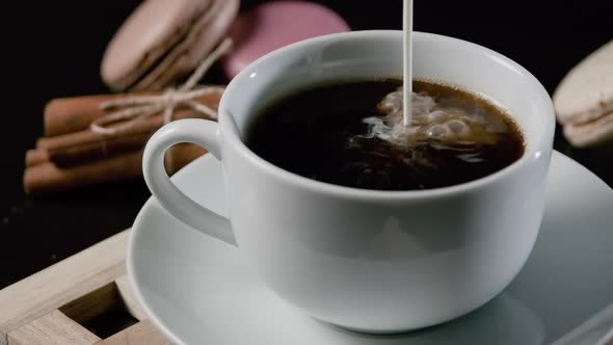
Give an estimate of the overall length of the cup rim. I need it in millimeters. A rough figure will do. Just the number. 83
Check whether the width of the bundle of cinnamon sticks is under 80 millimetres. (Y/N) Y
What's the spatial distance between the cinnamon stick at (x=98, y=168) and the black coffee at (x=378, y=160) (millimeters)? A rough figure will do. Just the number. 188
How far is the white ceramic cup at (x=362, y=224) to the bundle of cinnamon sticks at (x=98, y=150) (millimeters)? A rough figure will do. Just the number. 211
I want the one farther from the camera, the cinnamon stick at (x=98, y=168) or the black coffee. cinnamon stick
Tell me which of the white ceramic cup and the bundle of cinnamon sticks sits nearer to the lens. white ceramic cup
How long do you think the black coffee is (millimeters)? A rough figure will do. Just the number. 75
